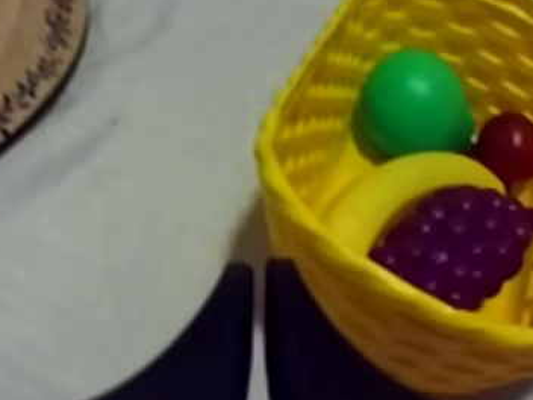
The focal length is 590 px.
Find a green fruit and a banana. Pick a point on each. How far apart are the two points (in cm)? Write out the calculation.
Green fruit: pixel (414, 102), depth ≈ 33.0 cm
Banana: pixel (394, 188), depth ≈ 31.5 cm
Difference in the image plane ≈ 5.0 cm
Depth difference = 33.0 - 31.5 = 1.5 cm
Straight-line distance = √(difference in the image plane² + depth difference²) = √(5.0² + 1.5²) = 5.2 cm
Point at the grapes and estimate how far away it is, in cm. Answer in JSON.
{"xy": [458, 243], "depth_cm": 27.8}
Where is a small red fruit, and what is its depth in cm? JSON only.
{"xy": [509, 146], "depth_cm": 34.2}
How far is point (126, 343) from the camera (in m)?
0.265
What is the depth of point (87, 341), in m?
0.262
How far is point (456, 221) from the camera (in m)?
0.285
